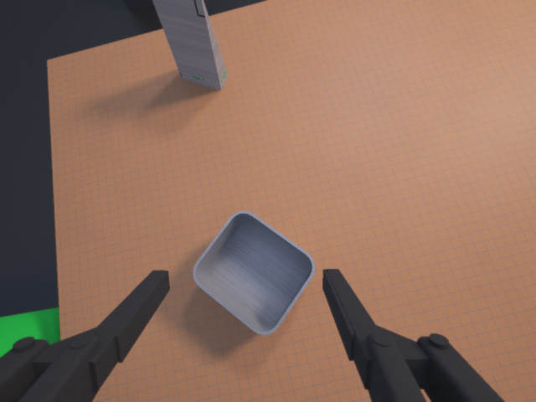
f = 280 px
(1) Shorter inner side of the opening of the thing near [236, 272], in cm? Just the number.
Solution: 6.7
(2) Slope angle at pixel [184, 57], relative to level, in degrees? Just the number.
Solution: 79
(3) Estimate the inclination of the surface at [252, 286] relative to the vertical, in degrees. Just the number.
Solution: 90
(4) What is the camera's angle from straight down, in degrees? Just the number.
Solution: 14
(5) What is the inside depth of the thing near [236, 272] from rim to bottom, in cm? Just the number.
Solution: 3.9
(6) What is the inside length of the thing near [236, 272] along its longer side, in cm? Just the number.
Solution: 7.7
